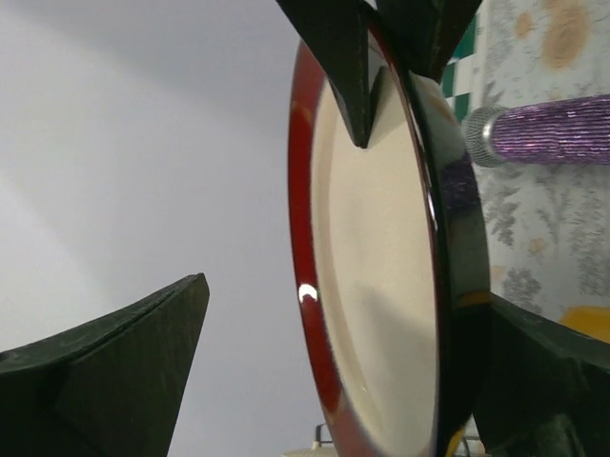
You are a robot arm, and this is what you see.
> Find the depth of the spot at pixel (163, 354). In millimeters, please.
I'd estimate 112 mm.
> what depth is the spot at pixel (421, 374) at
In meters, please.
Roughly 0.131 m from the viewpoint.
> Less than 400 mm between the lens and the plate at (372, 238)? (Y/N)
Y
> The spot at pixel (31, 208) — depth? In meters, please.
0.664 m or so.
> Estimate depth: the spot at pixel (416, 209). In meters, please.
Looks like 0.122 m.
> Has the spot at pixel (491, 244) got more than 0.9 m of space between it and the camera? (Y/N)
N
